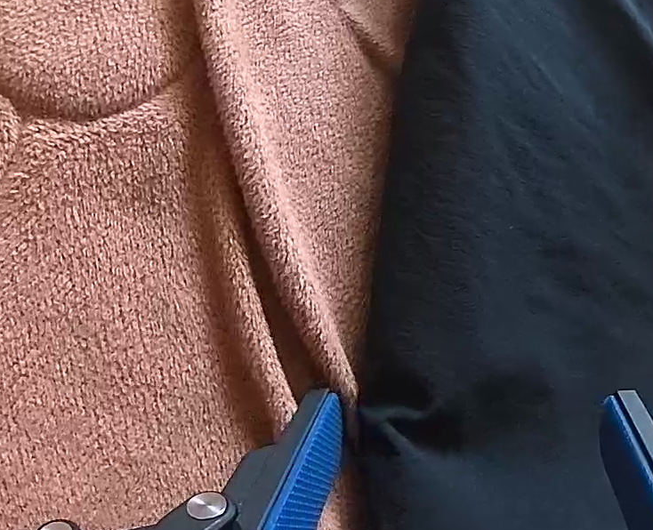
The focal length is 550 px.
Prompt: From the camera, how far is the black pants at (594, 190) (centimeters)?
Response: 15.5 centimeters

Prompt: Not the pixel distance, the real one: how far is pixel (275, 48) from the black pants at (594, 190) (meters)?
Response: 0.105 meters

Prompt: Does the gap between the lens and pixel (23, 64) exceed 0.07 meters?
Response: Yes

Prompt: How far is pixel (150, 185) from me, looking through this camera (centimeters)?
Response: 11.0 centimeters

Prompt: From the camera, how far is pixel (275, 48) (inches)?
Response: 5.1 inches

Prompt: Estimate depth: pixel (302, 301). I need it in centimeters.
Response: 11.5 centimeters

